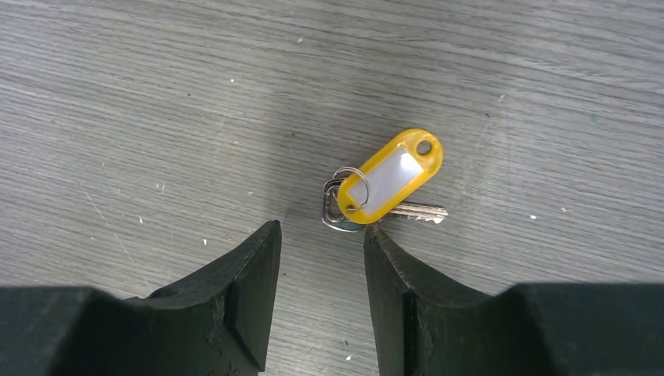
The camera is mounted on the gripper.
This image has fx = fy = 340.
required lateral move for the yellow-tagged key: right
